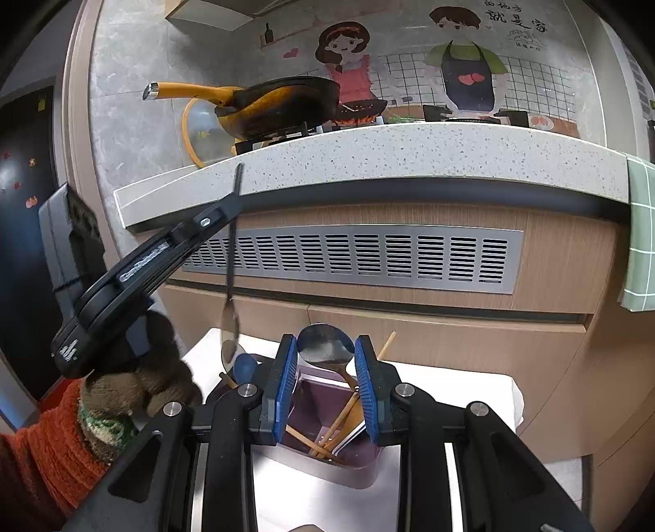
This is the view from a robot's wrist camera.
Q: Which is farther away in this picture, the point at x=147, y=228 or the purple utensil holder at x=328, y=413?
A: The point at x=147, y=228
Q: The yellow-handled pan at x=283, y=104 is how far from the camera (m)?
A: 0.422 m
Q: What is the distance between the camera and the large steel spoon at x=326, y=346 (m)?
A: 0.134 m
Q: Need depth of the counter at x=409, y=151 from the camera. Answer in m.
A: 0.204 m
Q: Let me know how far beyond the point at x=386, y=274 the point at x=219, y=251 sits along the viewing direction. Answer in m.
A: 0.104 m
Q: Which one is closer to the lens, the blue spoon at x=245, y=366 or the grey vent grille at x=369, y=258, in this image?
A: The blue spoon
